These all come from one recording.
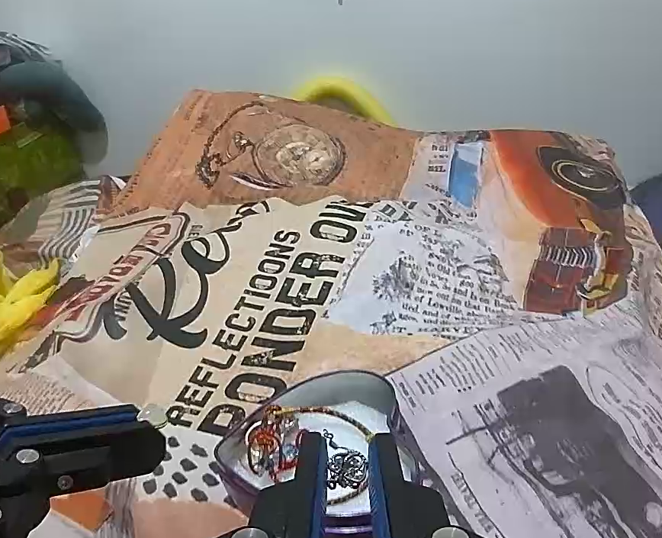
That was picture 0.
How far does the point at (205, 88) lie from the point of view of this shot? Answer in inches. 58.3 in
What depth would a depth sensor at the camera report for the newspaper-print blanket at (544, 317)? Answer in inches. 13.5 in
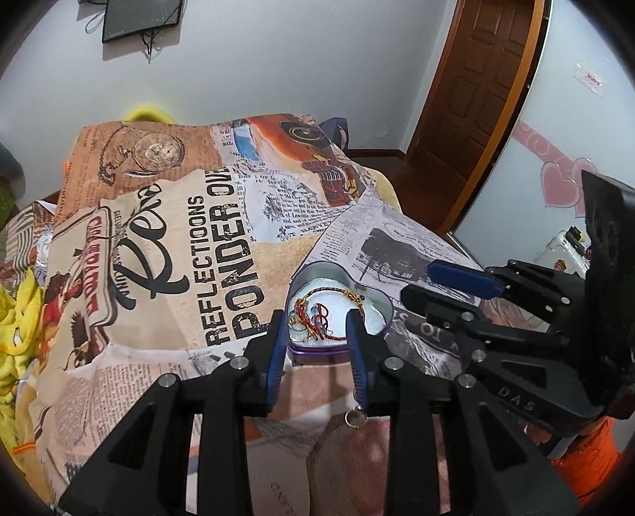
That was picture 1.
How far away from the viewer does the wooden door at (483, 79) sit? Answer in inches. 43.3 in
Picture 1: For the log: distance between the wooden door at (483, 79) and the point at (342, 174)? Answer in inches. 67.3 in
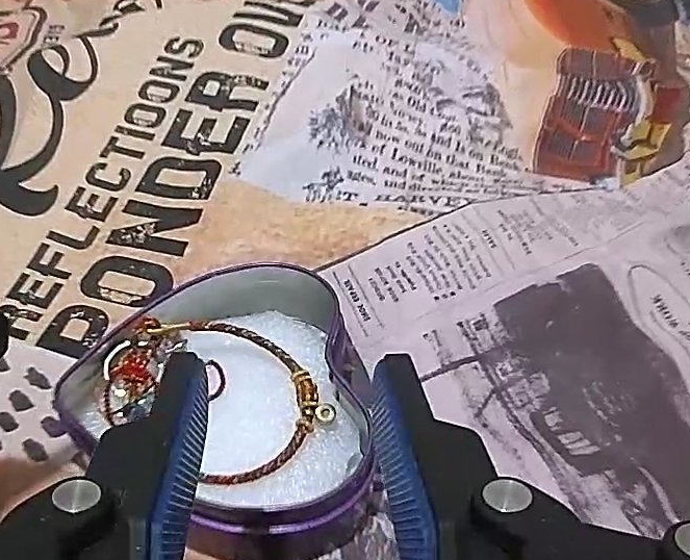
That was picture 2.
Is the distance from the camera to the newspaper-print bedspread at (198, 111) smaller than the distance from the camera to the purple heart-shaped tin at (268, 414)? nope
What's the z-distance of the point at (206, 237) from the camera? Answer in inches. 10.9 in
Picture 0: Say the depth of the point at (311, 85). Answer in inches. 55.2 in
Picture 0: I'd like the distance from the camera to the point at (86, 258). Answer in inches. 22.3 in
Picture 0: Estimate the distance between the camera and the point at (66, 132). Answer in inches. 61.7 in
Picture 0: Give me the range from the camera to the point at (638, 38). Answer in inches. 41.9 in
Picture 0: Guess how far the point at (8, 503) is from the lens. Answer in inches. 3.3 in
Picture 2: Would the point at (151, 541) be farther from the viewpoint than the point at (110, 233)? nope
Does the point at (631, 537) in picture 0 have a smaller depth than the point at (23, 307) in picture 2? yep
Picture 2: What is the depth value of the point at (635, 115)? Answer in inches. 15.2 in
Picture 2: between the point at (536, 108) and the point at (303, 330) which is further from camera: the point at (536, 108)
